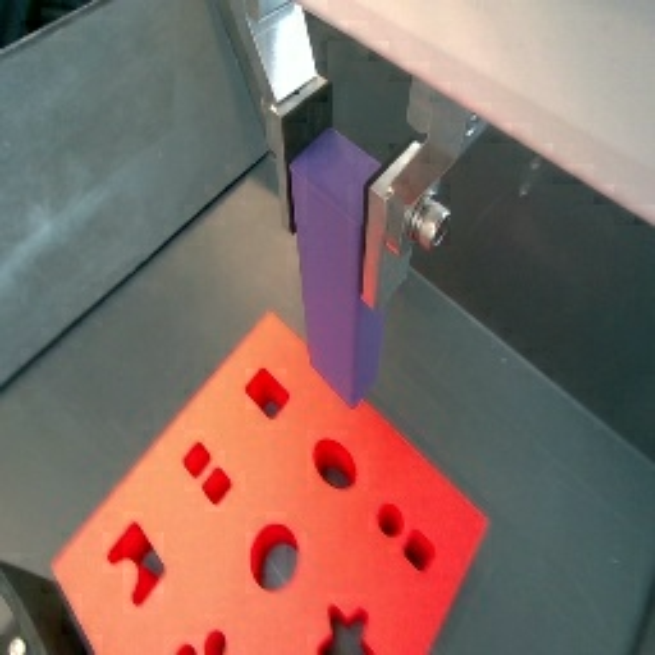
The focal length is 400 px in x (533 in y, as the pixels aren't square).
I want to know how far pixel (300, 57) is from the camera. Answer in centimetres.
12.3
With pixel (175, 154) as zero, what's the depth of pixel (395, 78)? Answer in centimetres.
-12.4
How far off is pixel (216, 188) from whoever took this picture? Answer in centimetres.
51.3
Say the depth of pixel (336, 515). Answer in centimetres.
29.5
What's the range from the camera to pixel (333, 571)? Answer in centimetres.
27.9
